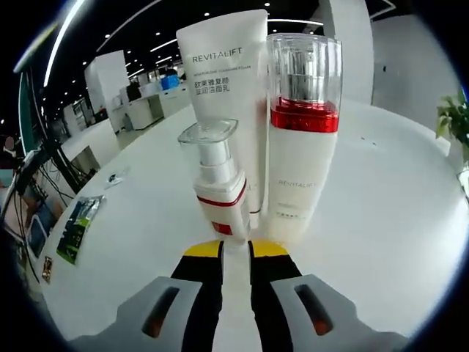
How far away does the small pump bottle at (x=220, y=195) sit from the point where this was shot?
8.6 centimetres
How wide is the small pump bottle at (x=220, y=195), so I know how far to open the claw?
3.0 centimetres
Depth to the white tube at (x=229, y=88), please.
7.9 centimetres
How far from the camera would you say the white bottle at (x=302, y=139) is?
7.1 centimetres
